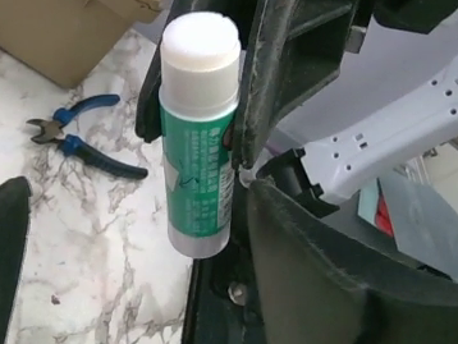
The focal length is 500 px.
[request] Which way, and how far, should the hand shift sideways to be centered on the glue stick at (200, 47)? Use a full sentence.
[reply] Taken left-right from the claw, the glue stick at (200, 47) is located 0.015 metres right.
